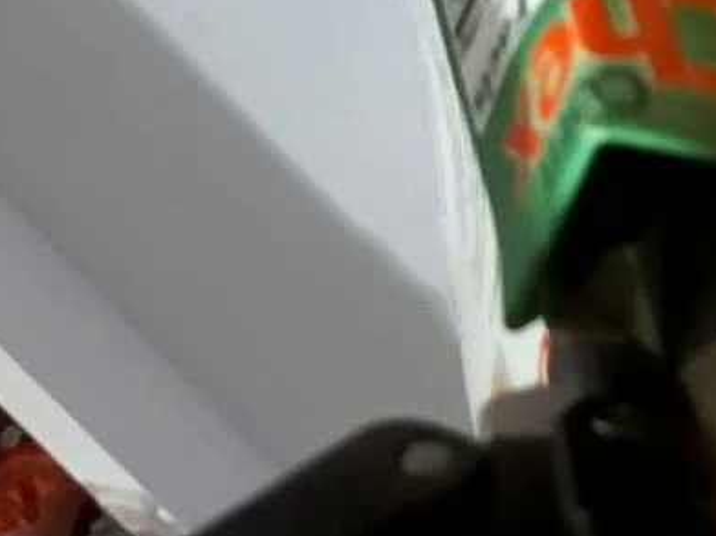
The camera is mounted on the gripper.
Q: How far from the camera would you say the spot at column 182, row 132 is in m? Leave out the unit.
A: 0.731
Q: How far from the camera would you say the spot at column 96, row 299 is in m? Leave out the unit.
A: 0.727
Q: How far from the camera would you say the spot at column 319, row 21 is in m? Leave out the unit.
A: 0.726
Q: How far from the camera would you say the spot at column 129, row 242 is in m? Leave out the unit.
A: 0.735
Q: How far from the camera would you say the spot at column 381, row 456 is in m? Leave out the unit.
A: 0.120
